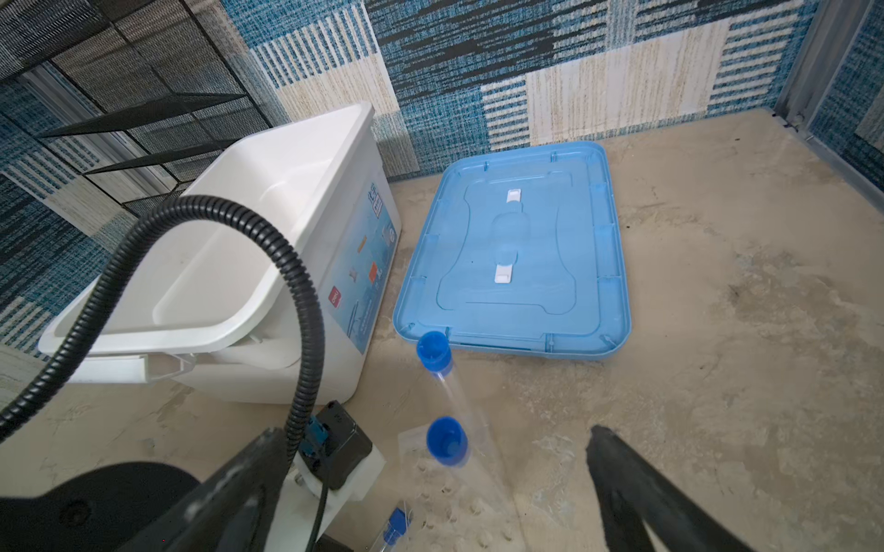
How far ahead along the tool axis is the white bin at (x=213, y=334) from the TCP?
96 mm.
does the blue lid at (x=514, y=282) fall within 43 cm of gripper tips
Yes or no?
Yes.
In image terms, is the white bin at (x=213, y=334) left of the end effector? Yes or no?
Yes.
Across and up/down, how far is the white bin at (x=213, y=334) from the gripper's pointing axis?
Left 137 mm and down 32 mm.
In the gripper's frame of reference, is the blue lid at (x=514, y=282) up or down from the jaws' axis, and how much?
Down 85 mm.
